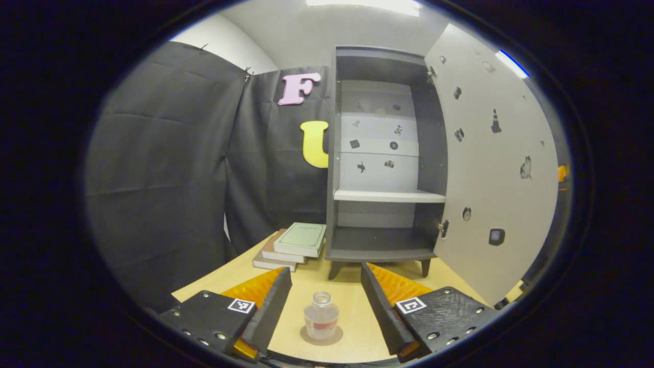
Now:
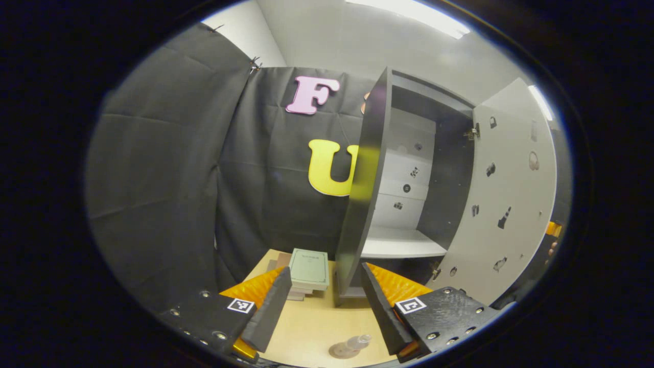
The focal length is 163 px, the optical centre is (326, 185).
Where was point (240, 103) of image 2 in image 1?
[240, 105]
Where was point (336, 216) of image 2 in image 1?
hidden
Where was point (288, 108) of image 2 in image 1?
[280, 102]
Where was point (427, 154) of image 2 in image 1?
[408, 112]
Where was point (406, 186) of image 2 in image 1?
[393, 143]
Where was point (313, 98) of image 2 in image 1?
[300, 90]
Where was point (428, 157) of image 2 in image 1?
[410, 115]
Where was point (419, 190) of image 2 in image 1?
[409, 146]
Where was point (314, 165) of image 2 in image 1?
[307, 143]
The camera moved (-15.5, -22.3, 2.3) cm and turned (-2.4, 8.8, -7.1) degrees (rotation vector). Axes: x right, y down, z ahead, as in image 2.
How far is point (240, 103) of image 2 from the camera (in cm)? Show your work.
In image 1: (240, 105)
Lens distortion: too large to triangulate
Depth by eye ≈ 84.8 cm
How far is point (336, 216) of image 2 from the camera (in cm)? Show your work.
In image 1: hidden, so can't triangulate
Depth by eye ≈ 93.2 cm
